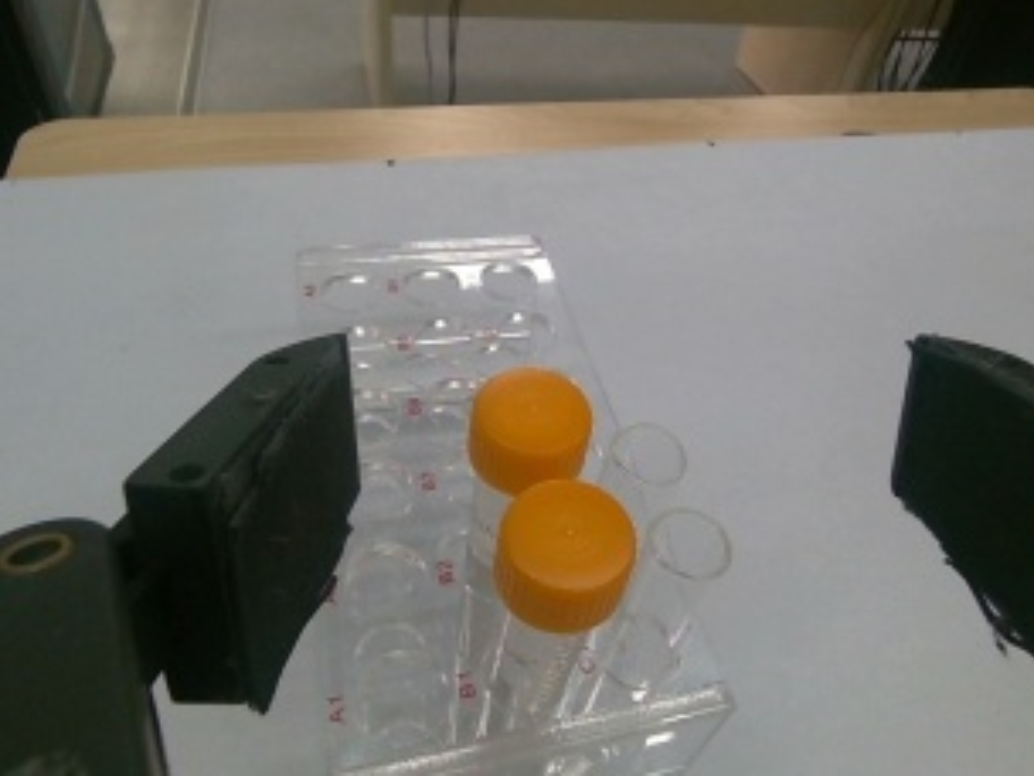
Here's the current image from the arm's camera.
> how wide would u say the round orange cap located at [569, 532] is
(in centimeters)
approximately 2.0 centimeters
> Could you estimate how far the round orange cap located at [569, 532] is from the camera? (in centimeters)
approximately 11.0 centimeters
